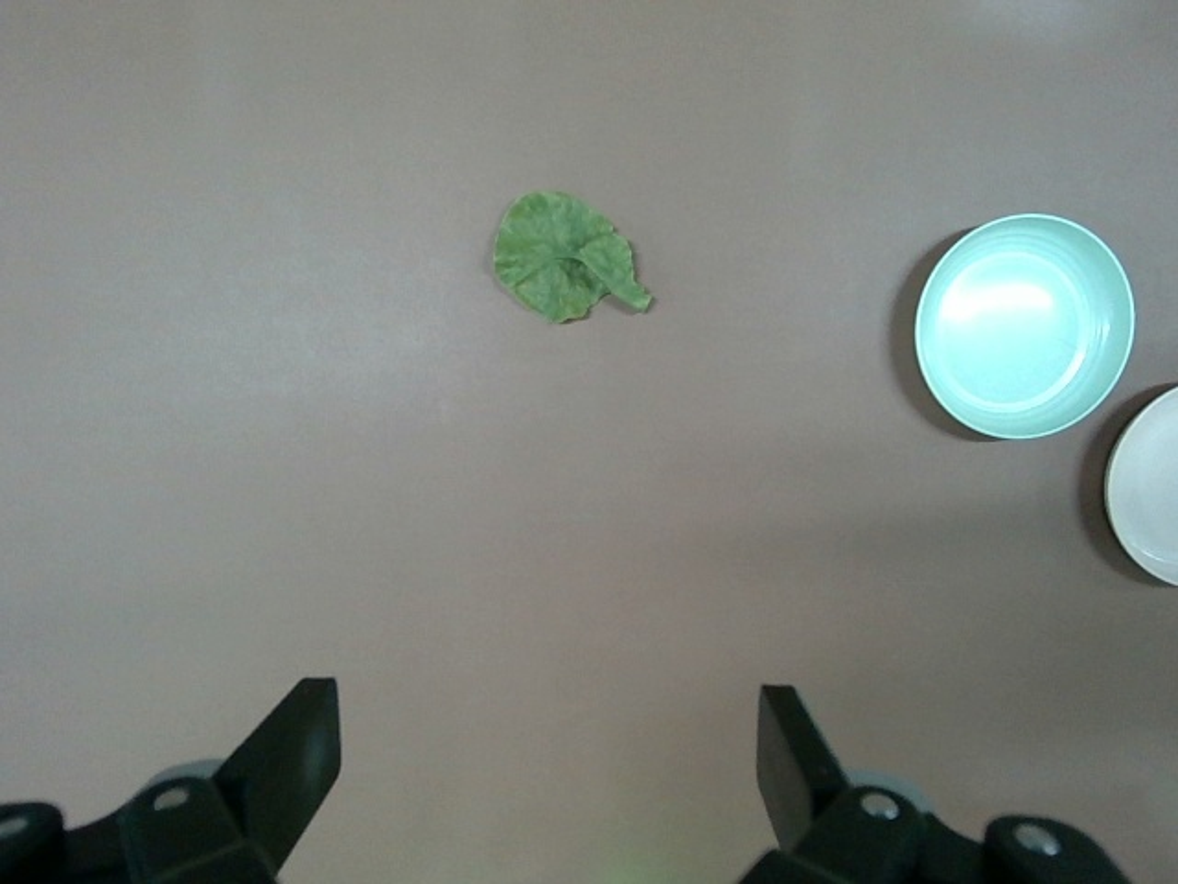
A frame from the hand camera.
Operator: In physical terms, which is narrower: the pale mint-green plate seen at (1024, 314) or the wrinkled green lettuce leaf?
Robot: wrinkled green lettuce leaf
Operator: The wrinkled green lettuce leaf: which way does the pale mint-green plate seen at (1024, 314) have to move to get there, right or left?
Robot: left
